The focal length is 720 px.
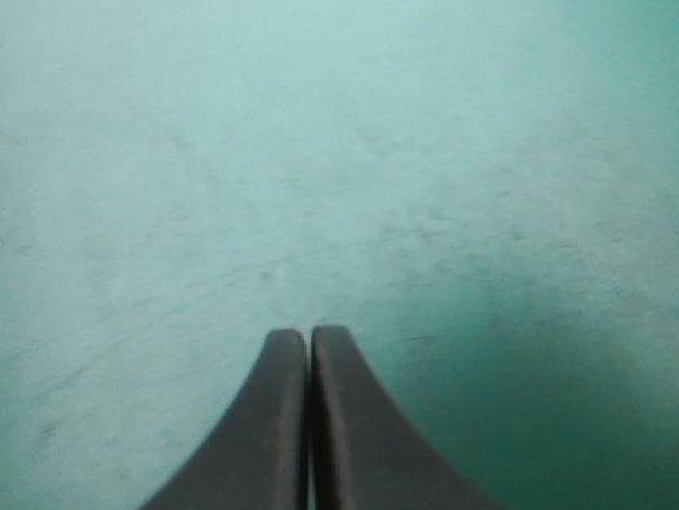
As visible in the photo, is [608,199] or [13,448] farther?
[608,199]

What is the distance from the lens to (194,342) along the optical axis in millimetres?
326

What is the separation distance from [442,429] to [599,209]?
6.99 inches

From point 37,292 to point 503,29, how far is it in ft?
1.110

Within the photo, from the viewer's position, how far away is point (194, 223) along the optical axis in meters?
0.348

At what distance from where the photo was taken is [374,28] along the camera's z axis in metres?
0.440

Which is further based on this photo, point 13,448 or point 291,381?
point 13,448

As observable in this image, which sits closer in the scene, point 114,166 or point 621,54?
point 114,166

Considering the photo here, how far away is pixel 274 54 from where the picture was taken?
0.406 metres

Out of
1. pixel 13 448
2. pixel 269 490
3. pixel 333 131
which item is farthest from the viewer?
pixel 333 131

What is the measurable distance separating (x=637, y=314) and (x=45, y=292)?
317 millimetres

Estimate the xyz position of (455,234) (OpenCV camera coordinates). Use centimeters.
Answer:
(6.4, -1.2, 40.0)

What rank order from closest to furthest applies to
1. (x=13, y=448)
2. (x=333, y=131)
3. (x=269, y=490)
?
1. (x=269, y=490)
2. (x=13, y=448)
3. (x=333, y=131)

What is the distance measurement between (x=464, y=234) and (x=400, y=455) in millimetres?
329

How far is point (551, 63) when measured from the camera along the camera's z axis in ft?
1.578

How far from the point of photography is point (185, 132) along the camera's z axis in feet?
1.200

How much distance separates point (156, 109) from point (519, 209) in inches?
8.42

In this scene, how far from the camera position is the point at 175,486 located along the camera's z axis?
7.6cm

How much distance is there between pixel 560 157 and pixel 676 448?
173 millimetres

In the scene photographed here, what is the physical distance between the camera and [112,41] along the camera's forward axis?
373 mm

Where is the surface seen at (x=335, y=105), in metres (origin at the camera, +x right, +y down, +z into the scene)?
(-0.002, -0.086, 0.406)

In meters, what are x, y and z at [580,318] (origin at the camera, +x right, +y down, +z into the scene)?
(0.133, 0.035, 0.411)

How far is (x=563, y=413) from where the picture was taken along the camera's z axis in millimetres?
385
